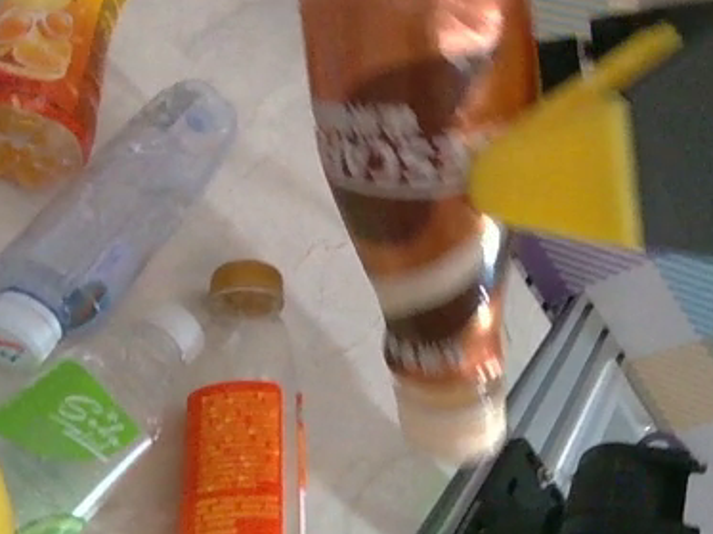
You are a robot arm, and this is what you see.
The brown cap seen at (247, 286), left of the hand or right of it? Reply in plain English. Left, judging by the image.
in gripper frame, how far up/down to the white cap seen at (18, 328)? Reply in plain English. Go 104 mm down.
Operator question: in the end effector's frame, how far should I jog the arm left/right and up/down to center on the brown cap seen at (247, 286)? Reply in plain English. You'd move 67 mm left and 137 mm down.
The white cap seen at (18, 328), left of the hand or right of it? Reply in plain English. Left, judging by the image.
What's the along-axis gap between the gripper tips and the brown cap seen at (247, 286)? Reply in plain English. About 271 mm along the axis.
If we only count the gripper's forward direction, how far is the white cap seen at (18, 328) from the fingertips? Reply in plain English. Around 185 mm forward.
